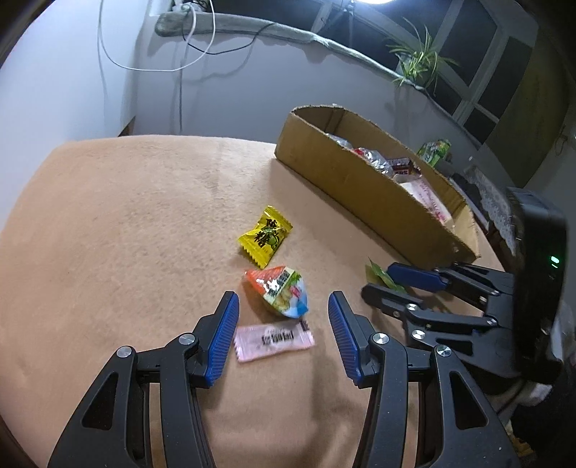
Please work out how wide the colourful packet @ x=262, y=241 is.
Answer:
2.3 centimeters.
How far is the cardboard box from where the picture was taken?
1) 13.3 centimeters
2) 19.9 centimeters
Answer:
2
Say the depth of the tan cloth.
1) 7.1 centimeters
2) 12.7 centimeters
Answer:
2
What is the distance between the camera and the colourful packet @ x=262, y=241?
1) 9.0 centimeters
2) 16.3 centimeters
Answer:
2
